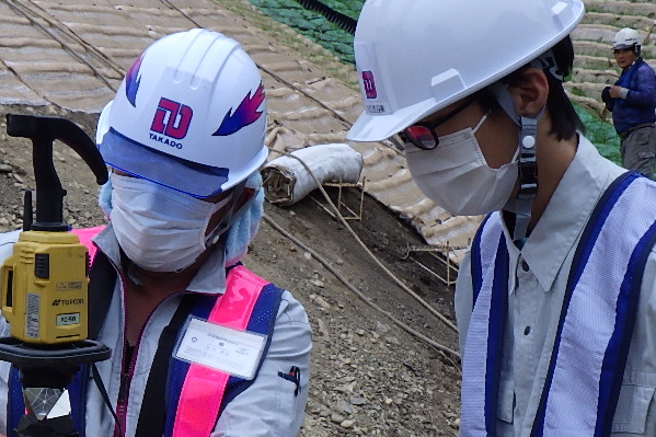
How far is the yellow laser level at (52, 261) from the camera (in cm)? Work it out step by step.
Endpoints: (58, 117), (48, 344)
True size ≈ 32.7 cm
Size in pixels = √((58 - 48)² + (344 - 117)²) = 227 px
Focal length ≈ 1100 px
Distance from the camera = focal length · true size / size in pixels = 1100 · 32.7 / 227 = 158.5 cm
